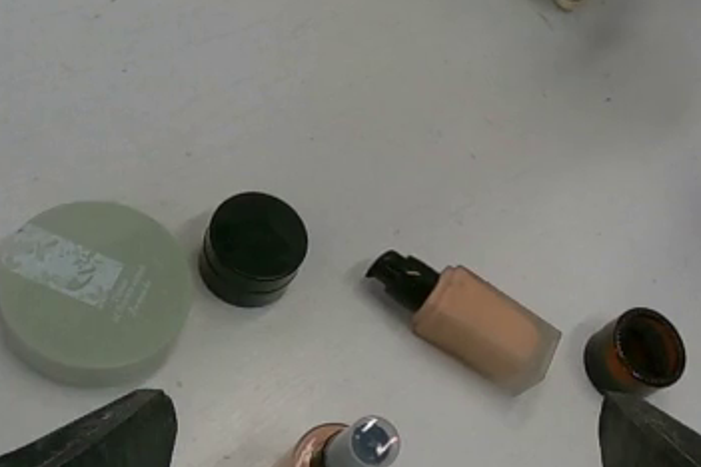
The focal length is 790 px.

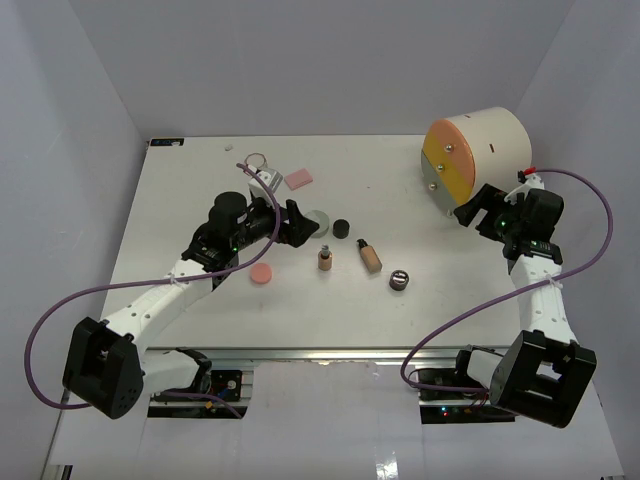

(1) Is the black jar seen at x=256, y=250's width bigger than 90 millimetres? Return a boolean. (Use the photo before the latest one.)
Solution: false
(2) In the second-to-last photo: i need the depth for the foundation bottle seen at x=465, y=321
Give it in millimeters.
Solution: about 383 millimetres
